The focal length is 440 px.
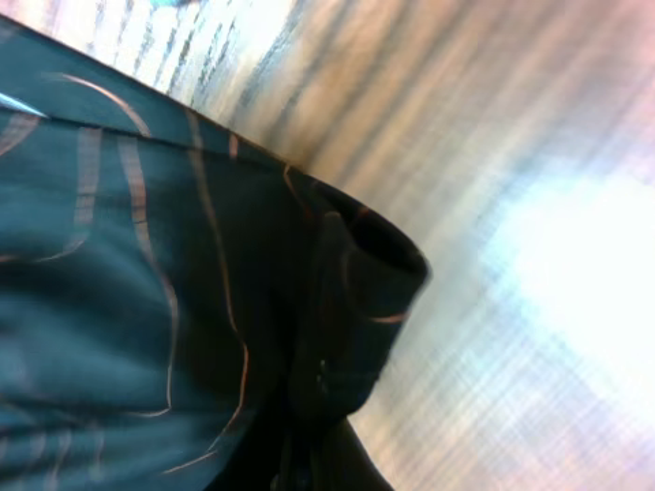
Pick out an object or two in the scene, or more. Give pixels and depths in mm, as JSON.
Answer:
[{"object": "lined jersey", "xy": [45, 274], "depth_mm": 112}]

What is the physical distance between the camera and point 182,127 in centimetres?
10.0

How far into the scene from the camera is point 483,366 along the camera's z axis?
0.13 m

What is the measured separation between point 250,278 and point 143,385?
47mm

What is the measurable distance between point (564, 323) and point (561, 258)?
1.9 centimetres

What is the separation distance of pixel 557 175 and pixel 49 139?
0.392 ft

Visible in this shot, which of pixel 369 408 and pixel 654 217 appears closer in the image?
pixel 654 217

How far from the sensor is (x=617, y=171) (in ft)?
0.34

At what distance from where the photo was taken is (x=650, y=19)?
0.306 ft

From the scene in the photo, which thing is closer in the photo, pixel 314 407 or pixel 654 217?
pixel 314 407

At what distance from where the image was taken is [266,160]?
0.10 metres

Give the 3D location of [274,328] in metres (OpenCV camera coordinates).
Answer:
(-0.014, 0.022, 0.116)

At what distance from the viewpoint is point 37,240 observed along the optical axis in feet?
0.36

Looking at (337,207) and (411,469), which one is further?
(411,469)

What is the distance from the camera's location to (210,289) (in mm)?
114

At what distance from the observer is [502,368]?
4.98 inches

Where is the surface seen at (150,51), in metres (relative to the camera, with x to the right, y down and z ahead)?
(-0.040, -0.044, 0.096)

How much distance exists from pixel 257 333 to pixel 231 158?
0.05 metres
